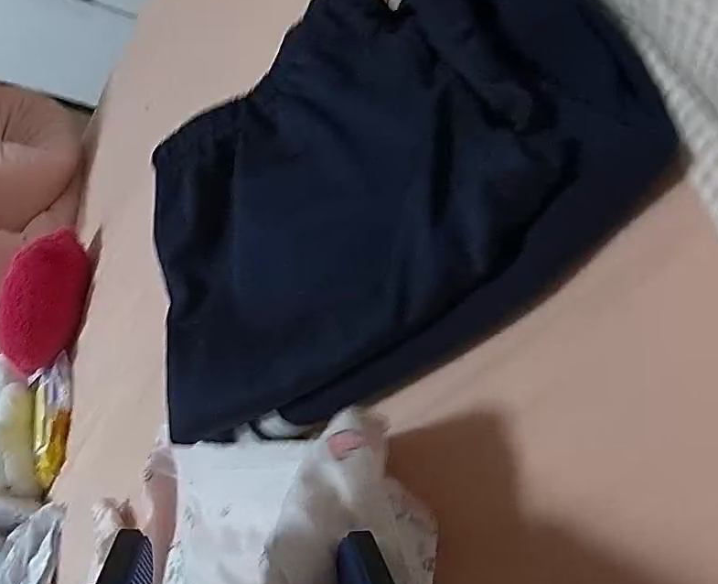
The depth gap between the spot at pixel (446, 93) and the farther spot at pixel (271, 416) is 3 cm.
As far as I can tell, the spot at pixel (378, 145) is 18 cm from the camera.
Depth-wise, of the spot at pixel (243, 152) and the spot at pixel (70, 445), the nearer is the spot at pixel (243, 152).
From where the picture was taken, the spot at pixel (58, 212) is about 83 cm away.
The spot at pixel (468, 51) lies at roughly 16 cm from the camera.
